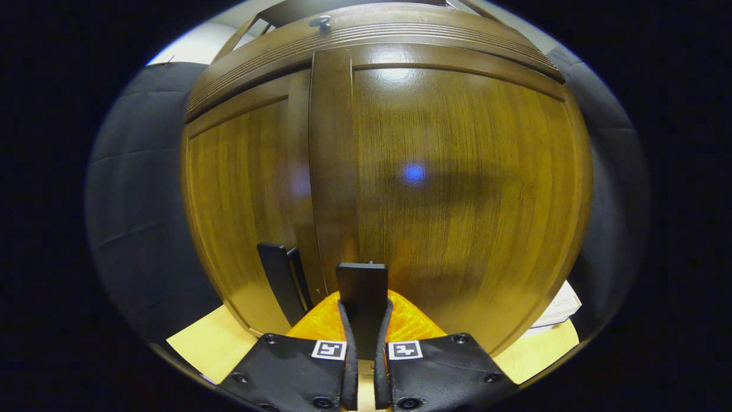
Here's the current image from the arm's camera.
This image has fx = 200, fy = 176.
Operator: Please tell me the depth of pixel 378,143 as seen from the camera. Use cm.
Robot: 12.9 cm
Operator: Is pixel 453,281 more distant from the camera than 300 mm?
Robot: no
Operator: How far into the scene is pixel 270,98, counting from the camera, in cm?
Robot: 14.0 cm
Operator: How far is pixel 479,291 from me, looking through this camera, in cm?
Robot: 13.8 cm
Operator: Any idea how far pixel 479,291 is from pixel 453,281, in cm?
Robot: 3.4 cm
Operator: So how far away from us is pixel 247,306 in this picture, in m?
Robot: 0.241 m
